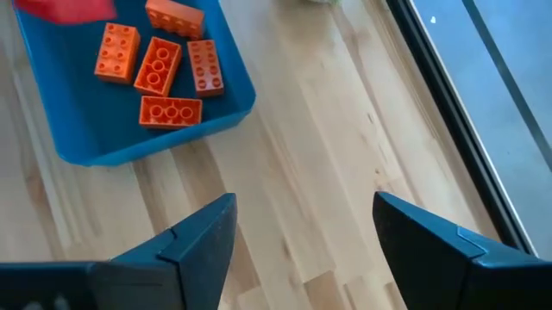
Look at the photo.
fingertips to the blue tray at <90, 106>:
12.6in.
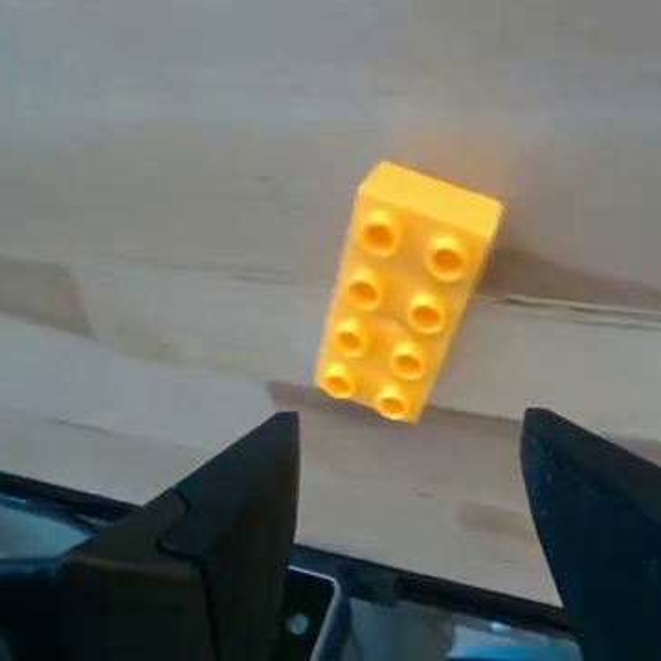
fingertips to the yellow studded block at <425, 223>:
2.0in.
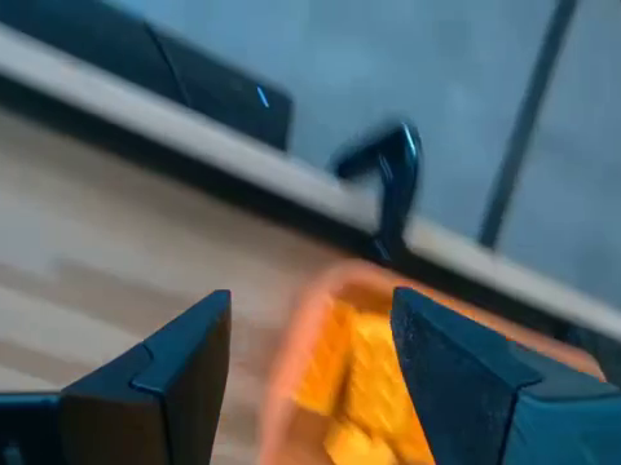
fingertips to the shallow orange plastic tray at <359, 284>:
6.8in.
